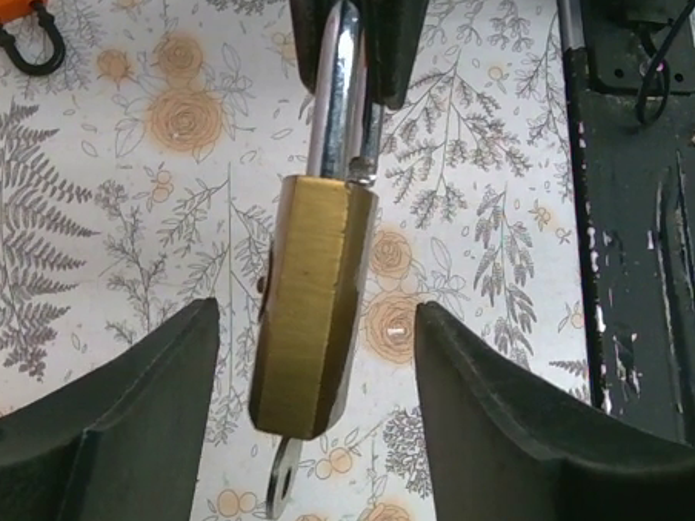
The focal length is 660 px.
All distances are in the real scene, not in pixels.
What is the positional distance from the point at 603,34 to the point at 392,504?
313 mm

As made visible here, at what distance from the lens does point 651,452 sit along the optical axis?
70 mm

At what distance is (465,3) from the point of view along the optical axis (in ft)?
1.389

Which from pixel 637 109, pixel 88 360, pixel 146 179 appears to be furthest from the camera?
pixel 637 109

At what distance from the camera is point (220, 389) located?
1.149 feet

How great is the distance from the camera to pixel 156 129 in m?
0.378

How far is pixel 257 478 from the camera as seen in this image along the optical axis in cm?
34.3

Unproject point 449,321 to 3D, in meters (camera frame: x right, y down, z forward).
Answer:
(0.019, 0.012, 0.127)

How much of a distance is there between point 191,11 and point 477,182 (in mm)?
204

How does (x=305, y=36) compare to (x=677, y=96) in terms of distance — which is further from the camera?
(x=677, y=96)

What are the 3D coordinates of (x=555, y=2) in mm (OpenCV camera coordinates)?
(138, -171, 433)

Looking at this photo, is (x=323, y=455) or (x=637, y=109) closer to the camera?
(x=323, y=455)

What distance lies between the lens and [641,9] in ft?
1.385

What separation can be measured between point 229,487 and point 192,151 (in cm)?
18.5

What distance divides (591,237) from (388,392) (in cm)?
15.3

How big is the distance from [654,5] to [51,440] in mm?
460

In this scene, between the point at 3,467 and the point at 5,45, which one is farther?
the point at 5,45

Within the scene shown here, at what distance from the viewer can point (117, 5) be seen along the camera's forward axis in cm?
39.3

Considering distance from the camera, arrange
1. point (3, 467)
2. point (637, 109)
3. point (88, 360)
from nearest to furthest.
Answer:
1. point (3, 467)
2. point (88, 360)
3. point (637, 109)

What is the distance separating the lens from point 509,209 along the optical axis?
0.394 m

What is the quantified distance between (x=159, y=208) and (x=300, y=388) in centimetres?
28.8

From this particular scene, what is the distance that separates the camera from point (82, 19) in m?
0.388

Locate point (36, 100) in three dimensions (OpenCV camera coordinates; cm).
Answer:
(-18.1, -9.3, 37.3)
